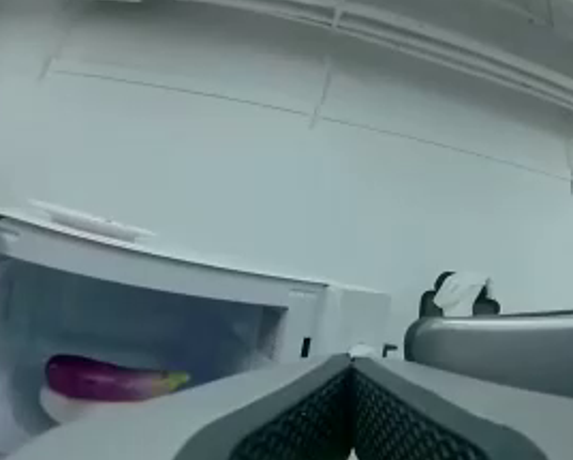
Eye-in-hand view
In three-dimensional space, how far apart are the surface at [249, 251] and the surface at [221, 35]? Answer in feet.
My estimate is 6.2 feet.
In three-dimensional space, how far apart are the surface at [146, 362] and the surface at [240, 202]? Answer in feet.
My estimate is 6.3 feet.
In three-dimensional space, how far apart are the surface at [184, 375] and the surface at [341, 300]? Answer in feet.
My estimate is 0.8 feet.
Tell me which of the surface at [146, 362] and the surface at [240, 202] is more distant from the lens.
The surface at [240, 202] is farther.
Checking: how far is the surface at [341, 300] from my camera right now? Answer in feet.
That's 1.1 feet.
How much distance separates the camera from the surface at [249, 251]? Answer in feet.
Maybe 7.7 feet.
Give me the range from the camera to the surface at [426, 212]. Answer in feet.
That's 7.5 feet.
